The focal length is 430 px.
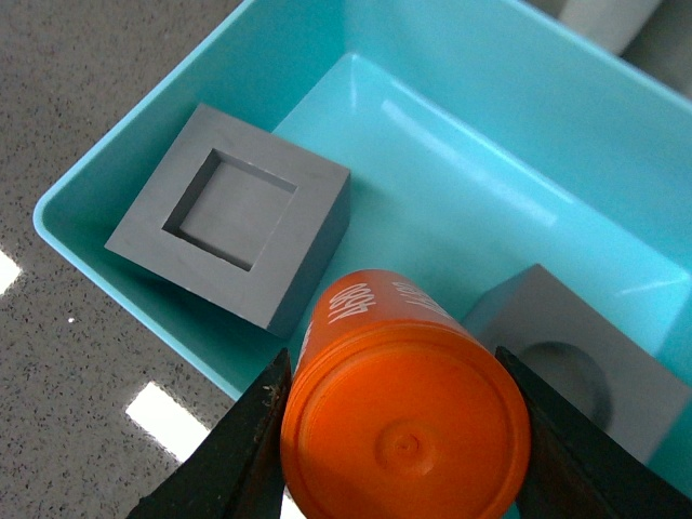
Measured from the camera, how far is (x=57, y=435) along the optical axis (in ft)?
0.858

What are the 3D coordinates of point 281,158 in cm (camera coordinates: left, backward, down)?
(3.3, -21.8, -5.4)

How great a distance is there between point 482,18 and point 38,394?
34.7 cm

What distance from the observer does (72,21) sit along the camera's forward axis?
33.9 centimetres

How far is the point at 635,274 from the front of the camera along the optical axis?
0.285 meters

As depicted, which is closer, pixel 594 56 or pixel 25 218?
pixel 594 56

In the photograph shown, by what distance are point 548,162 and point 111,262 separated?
0.272 metres

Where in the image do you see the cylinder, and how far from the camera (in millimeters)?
(407,415), 75 millimeters

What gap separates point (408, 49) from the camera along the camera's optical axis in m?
0.289

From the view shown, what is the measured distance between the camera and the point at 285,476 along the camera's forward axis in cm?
7.6

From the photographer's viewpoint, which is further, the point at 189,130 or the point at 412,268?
the point at 412,268

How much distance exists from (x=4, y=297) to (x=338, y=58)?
287mm

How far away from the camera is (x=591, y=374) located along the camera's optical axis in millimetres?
197

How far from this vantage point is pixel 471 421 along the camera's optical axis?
0.248 feet

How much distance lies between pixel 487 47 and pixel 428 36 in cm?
4.1

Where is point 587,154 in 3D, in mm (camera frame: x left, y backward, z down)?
(-148, -262, -68)

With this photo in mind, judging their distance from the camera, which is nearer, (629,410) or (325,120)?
(629,410)

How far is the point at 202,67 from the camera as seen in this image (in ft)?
0.709

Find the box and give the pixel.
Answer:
(131, 265)
